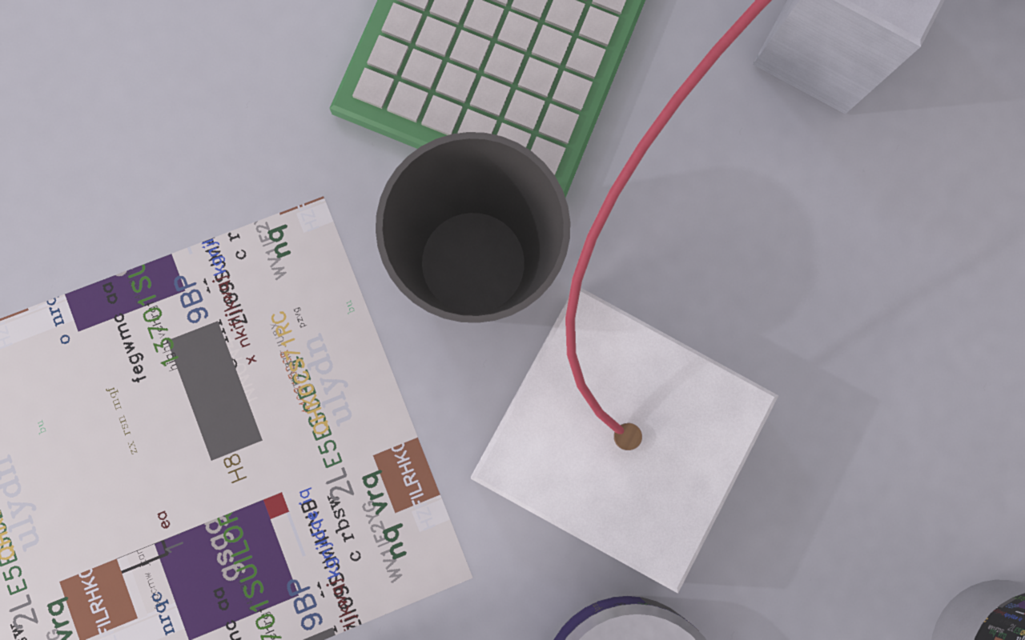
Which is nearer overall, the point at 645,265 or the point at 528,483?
the point at 528,483

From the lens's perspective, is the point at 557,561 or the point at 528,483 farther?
the point at 557,561

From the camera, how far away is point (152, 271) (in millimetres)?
519

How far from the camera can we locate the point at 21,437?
50.6 centimetres

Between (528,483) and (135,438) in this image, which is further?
(135,438)

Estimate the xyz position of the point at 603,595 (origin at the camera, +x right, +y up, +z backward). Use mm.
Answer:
(46, -138, -508)

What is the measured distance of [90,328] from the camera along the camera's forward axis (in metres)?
0.514

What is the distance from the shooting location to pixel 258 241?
1.716 ft

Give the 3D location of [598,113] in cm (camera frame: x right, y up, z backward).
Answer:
(4.5, 10.7, -52.6)

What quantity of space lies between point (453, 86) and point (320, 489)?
0.216 metres

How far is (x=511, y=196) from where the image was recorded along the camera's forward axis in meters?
0.489

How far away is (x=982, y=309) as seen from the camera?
534mm

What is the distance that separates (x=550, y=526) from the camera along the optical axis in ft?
1.677

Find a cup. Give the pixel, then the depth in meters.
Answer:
[472, 227], 0.525 meters

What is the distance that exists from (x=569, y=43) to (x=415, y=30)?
8.1 centimetres

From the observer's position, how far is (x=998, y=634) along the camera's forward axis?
457mm

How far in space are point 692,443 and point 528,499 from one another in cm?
8.1

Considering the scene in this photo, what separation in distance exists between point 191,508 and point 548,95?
27.6 cm
